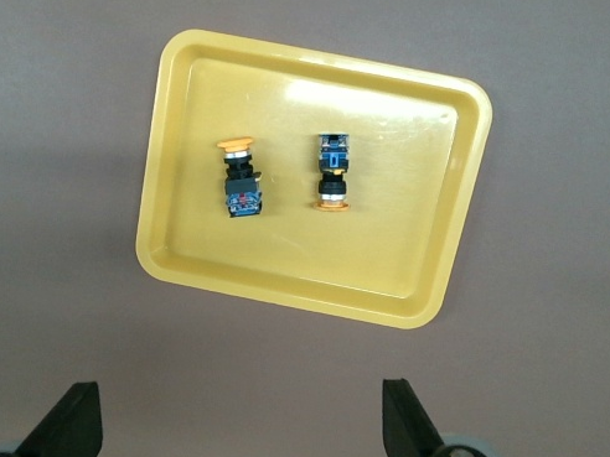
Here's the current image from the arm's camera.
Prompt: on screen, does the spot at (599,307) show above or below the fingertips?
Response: In the picture, the spot at (599,307) is above the fingertips.

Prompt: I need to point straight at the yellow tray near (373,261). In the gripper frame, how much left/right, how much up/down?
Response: It's 4.9in to the right and 1.4in down.

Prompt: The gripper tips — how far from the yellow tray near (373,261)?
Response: I'd put it at 15.2in.

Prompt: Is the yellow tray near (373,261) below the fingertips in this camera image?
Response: No.

